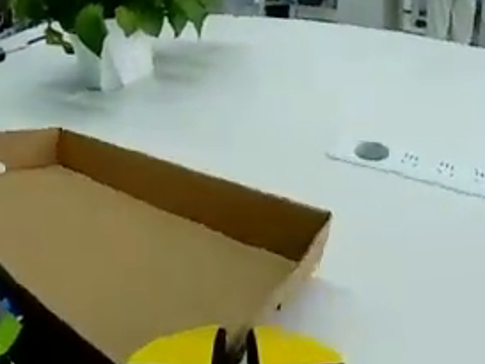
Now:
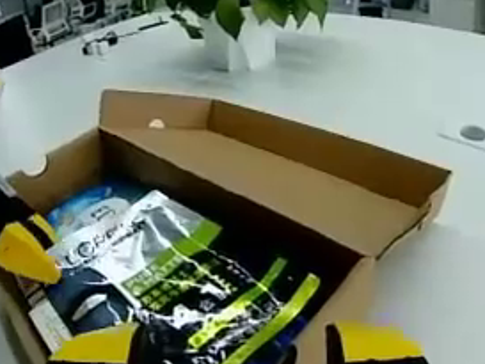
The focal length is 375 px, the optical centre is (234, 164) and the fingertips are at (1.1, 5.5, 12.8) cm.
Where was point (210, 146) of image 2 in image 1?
[54, 191]
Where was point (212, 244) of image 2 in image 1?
[11, 348]
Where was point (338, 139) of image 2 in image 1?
[198, 177]
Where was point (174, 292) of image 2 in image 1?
out of view
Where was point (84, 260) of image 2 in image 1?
out of view
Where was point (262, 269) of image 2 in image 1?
out of view
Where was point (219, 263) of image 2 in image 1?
out of view
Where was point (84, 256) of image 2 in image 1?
out of view
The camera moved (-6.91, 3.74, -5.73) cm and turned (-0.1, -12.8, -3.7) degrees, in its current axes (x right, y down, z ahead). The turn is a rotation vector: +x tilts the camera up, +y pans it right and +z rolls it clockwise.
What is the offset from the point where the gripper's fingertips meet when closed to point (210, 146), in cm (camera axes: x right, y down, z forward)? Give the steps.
Match in image 1: (54, 191)
Lens distortion: too large to triangulate
Depth ≈ 38.1 cm
Right of the camera = (x - centre x) · depth / focal length = (210 - 234) · 38.1 / 375 = -2.4 cm
Down from the camera = (y - centre y) · depth / focal length = (146 - 164) · 38.1 / 375 = -1.8 cm
From the fingertips = (right, down, depth) - fingertips = (-2.4, -1.8, 38.1) - (1.1, 5.5, 12.8) = (-3.5, -7.3, 25.3) cm
Between the fingers? no
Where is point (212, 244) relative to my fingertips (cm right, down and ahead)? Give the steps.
Match in image 1: (11, 348)
Lens distortion: too large to triangulate
Depth ≈ 23.0 cm
Right of the camera = (x - centre x) · depth / focal length = (212 - 234) · 23.0 / 375 = -1.3 cm
Down from the camera = (y - centre y) · depth / focal length = (244 - 164) · 23.0 / 375 = 4.9 cm
From the fingertips = (right, down, depth) - fingertips = (-1.3, 4.9, 23.0) - (1.1, 5.5, 12.8) = (-2.4, -0.6, 10.2) cm
Between the fingers? no
